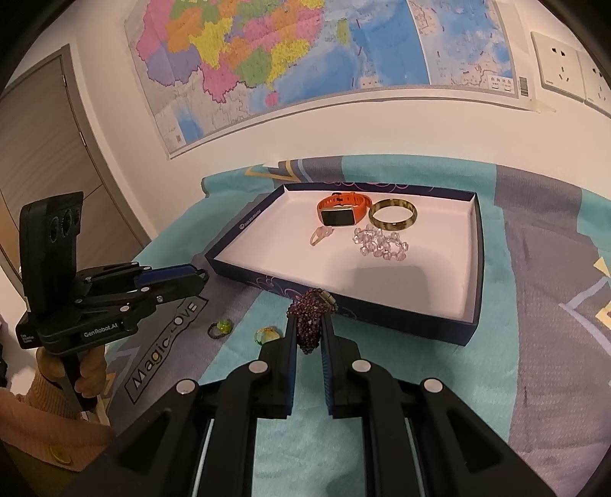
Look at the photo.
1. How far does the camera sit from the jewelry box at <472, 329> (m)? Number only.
0.124
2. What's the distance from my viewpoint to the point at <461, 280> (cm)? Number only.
18.3
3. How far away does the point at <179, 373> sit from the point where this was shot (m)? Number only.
0.195
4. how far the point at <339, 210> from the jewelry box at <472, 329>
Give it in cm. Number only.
20.1
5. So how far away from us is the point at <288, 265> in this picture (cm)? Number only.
26.7
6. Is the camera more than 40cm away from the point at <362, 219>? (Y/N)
N
